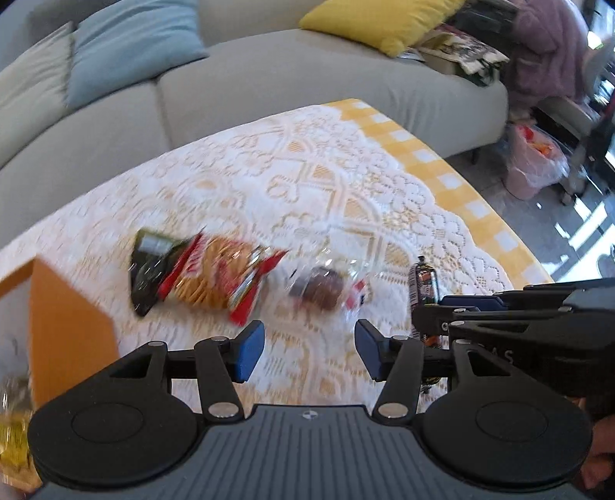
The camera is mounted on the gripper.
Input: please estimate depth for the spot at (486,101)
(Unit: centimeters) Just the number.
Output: 68.4
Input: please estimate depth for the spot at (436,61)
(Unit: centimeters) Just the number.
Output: 66.8
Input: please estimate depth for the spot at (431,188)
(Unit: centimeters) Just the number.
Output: 33.8
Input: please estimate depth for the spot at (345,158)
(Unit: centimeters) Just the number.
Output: 36.8
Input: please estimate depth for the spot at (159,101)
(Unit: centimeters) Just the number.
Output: 54.1
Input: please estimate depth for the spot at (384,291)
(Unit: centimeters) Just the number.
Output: 25.7
